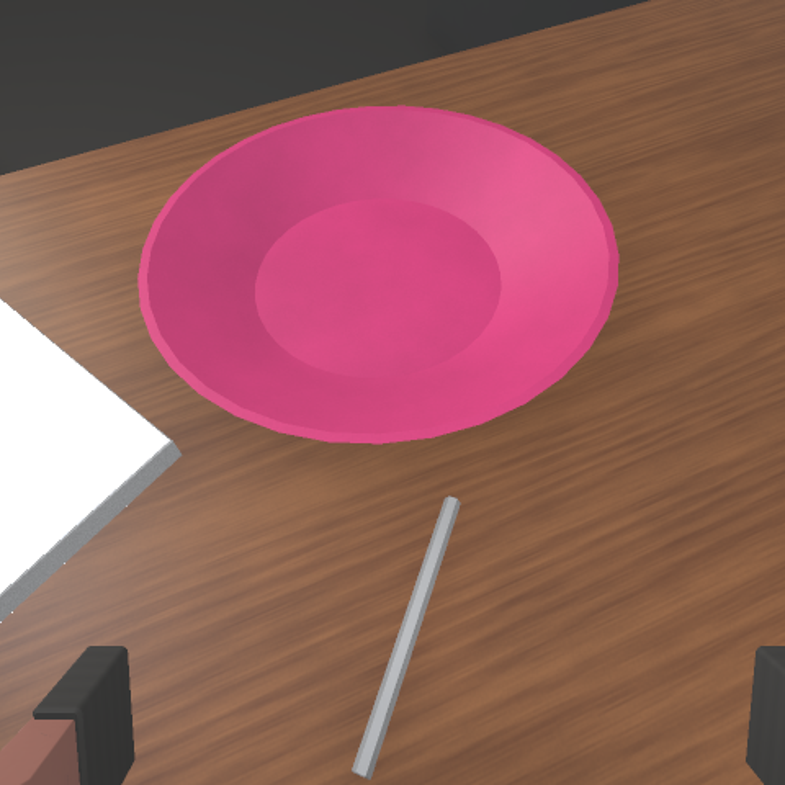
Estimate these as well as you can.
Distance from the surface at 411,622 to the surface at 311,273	13cm
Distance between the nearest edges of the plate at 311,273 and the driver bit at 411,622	2cm
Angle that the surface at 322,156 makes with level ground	33 deg
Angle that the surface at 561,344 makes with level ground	33 deg
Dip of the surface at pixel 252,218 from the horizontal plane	29 deg
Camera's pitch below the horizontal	56 deg
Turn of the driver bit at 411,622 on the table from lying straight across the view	70 deg
